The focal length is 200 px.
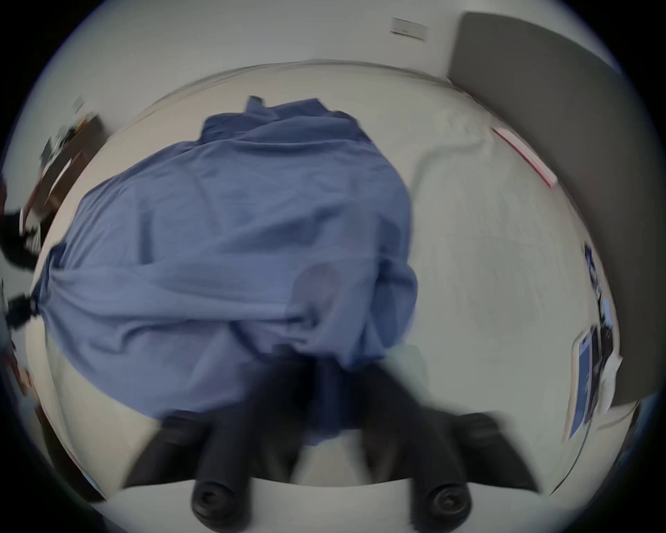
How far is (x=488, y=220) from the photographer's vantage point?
0.163m

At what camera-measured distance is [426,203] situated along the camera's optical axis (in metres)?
0.166

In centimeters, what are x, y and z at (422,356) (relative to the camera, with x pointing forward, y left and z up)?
(11.0, -5.7, -5.8)

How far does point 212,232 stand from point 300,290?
0.093 m

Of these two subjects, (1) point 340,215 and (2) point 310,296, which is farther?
(1) point 340,215

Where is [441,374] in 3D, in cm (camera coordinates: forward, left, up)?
(10.5, -7.2, -7.1)

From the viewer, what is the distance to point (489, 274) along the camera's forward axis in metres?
0.137

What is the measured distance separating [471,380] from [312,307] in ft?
0.408

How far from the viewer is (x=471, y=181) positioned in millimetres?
189

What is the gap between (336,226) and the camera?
14.2cm

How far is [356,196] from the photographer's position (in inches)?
6.12

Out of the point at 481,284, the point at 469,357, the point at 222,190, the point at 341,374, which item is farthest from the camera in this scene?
the point at 222,190

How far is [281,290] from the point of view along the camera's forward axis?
0.124 metres

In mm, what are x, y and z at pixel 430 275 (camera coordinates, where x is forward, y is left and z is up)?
(135, -72, -6)

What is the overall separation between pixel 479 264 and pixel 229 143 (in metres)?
0.288

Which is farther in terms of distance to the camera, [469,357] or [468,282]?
[468,282]

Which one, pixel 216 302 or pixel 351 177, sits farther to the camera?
pixel 351 177

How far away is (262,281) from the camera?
0.127 metres

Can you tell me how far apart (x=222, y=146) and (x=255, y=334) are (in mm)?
210

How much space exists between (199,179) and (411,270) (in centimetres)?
22.5

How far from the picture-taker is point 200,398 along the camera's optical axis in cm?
9.5

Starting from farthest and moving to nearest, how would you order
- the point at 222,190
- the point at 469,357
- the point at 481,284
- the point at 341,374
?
the point at 222,190, the point at 481,284, the point at 469,357, the point at 341,374

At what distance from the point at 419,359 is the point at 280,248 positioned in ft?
0.399
